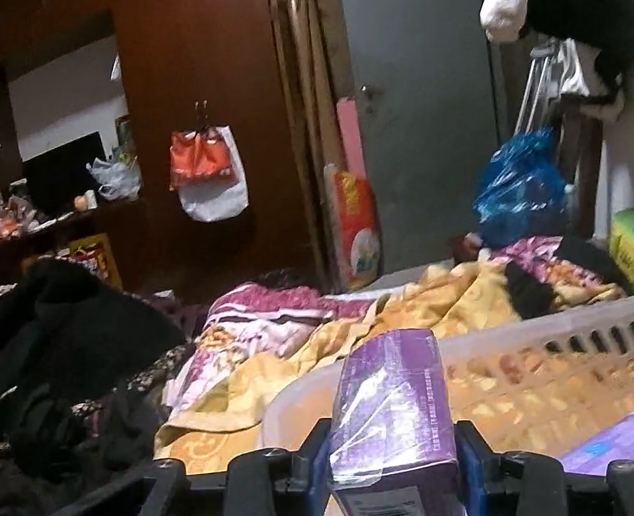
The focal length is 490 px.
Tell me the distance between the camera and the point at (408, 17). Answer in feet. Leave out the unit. 7.3
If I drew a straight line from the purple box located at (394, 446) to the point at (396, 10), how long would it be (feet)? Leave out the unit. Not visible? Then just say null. 8.2
